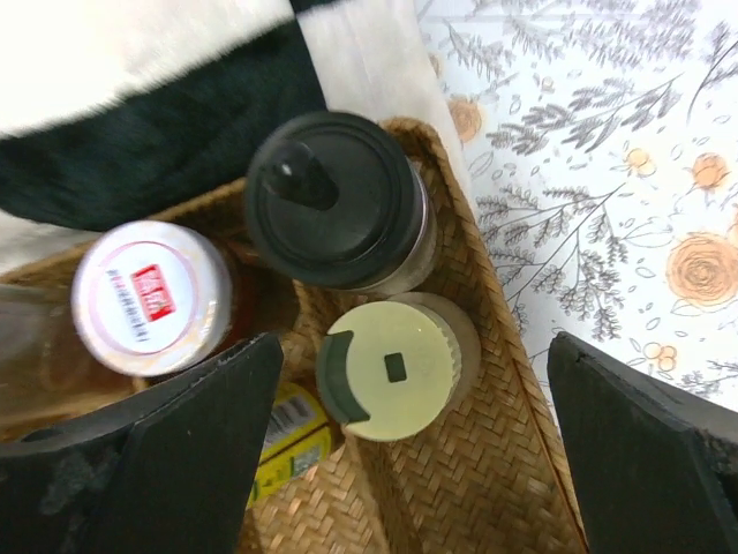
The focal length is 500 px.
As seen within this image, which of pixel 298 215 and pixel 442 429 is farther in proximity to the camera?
pixel 442 429

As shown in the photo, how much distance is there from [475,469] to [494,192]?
153mm

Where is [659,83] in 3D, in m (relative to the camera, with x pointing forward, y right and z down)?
(0.270, 0.166, -0.110)

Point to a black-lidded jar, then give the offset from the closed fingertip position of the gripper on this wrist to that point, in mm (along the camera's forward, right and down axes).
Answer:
[336, 199], offset (22, -24, -46)

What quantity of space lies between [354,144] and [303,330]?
139 millimetres

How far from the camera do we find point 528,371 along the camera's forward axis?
0.20m

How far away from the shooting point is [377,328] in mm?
174

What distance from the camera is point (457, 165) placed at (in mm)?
276

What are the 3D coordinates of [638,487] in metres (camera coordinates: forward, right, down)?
(0.086, 0.049, 0.039)

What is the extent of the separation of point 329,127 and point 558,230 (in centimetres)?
15.4

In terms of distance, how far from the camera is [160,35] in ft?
0.64

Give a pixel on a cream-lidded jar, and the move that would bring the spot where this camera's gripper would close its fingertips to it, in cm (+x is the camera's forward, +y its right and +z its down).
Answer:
(396, 367), offset (2.2, -0.3, 1.1)

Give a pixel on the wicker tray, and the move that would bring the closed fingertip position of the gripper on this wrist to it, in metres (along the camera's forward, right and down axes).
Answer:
(497, 485), offset (0.106, 0.055, 0.089)

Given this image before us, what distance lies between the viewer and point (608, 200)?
0.27 metres

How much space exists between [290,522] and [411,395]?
0.507 ft

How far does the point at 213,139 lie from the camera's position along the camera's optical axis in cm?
22.2

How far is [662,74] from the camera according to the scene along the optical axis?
0.27 metres

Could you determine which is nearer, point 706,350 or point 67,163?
point 67,163

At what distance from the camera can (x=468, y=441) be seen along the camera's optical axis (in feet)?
0.85

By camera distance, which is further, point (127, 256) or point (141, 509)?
point (127, 256)
